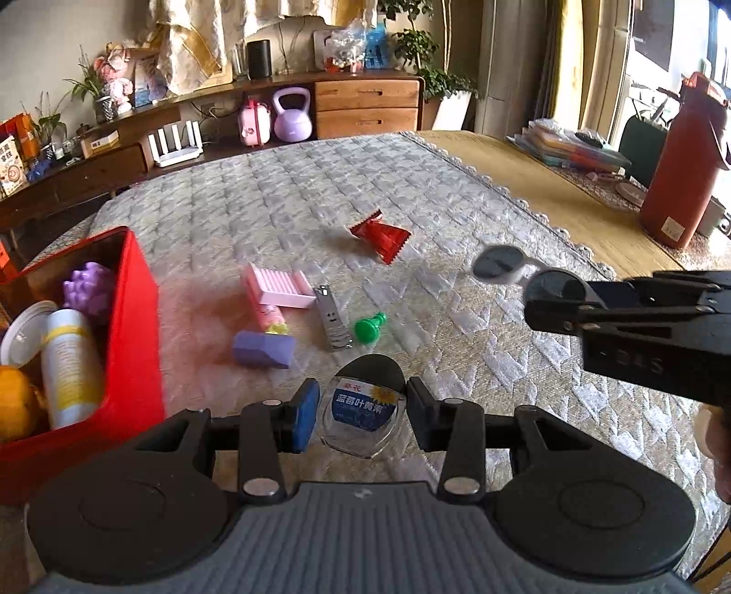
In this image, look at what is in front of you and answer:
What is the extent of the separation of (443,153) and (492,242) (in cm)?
24.9

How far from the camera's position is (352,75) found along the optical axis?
1.345 m

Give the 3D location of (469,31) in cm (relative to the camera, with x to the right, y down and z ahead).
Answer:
(58.1, -147.3, 134.5)

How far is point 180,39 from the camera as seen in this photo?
106.2 centimetres

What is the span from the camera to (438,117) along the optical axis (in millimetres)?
1528

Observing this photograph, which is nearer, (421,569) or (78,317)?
(421,569)

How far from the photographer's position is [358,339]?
222 millimetres

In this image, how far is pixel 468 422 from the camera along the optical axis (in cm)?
9.0

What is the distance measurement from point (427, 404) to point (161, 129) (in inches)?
71.62

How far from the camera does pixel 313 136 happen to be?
149.0 cm

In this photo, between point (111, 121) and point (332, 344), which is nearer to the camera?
point (332, 344)

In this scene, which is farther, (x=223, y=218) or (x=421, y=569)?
(x=223, y=218)

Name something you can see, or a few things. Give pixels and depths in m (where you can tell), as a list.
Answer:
- small clear bottle [363, 411]
- red bin [133, 320]: 0.176 m

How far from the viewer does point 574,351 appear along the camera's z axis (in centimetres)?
21.5

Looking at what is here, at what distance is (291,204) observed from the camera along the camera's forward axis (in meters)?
0.361

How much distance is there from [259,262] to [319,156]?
0.260 m

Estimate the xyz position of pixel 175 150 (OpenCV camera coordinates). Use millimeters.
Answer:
(-963, -791, 1443)

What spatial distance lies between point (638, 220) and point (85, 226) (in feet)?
2.699
